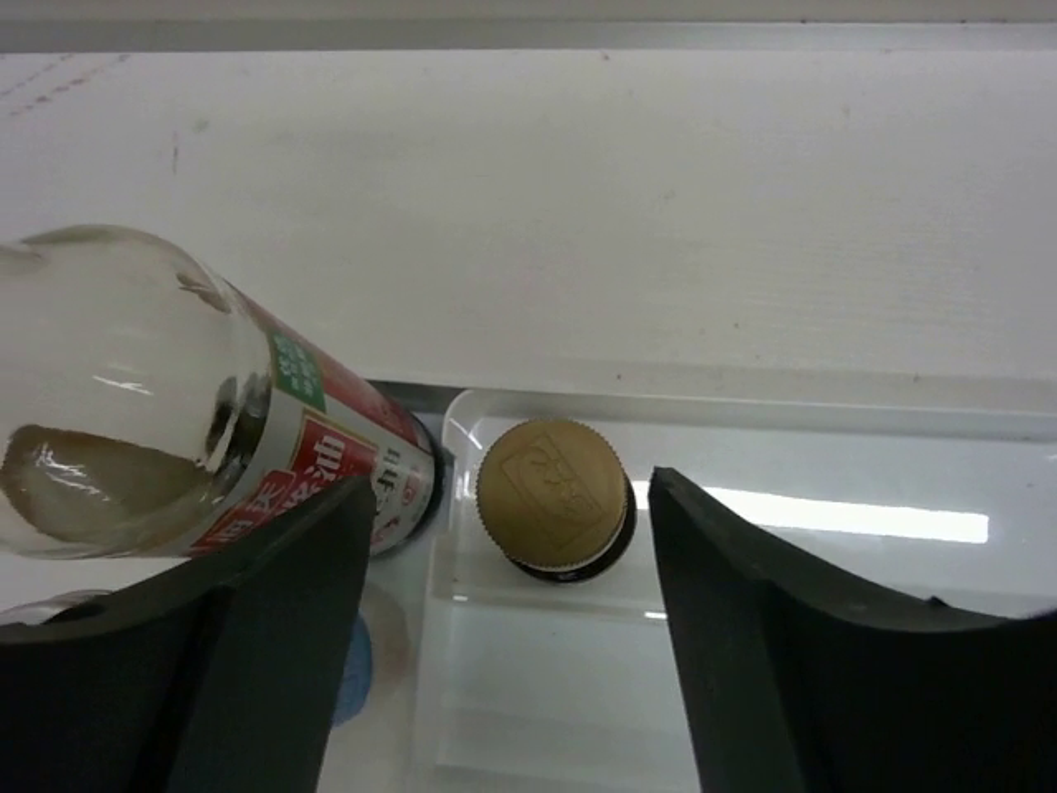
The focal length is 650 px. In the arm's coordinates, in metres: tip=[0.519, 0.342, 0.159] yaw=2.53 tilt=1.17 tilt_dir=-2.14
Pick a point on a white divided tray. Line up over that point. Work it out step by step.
White divided tray: at (549, 686)
Spot straight below the gripper: (509, 486)
Error right in the picture ≈ -0.006 m (measured parallel to the ground, though from here the point appears right of the landing spot)
Error up in the picture ≈ -0.056 m
Picture right, in the arm's axes = (cos(yaw), sin(yaw)) = (cos(2.53), sin(2.53)) = (-0.819, 0.574)
Picture up, in the arm's axes = (-sin(yaw), cos(yaw)) = (-0.574, -0.819)
Move = error right × picture right + error up × picture up = -0.006 × (-0.819, 0.574) + (-0.056) × (-0.574, -0.819) = (0.037, 0.042) m
Goal = tip + move = (0.519, 0.342) + (0.037, 0.042) = (0.556, 0.384) m
Length of the move = √(0.037² + 0.042²) = 0.056 m
Lined up already (within 0.02 m)? 0.056 ≥ 0.02, so no
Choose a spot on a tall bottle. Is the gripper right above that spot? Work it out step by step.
Tall bottle: at (170, 417)
Spot straight below the gripper: (509, 486)
Error right in the picture ≈ -0.051 m
Error up in the picture ≈ 0.005 m
Picture right, in the arm's axes = (cos(yaw), sin(yaw)) = (cos(2.53), sin(2.53)) = (-0.819, 0.574)
Picture up, in the arm's axes = (-sin(yaw), cos(yaw)) = (-0.574, -0.819)
Move = error right × picture right + error up × picture up = -0.051 × (-0.819, 0.574) + 0.005 × (-0.574, -0.819) = (0.039, -0.033) m
Goal = tip + move = (0.519, 0.342) + (0.039, -0.033) = (0.558, 0.309) m
Length of the move = √(0.039² + (-0.033)²) = 0.051 m
Lined up (within 0.02 m)? 0.051 ≥ 0.02, so no
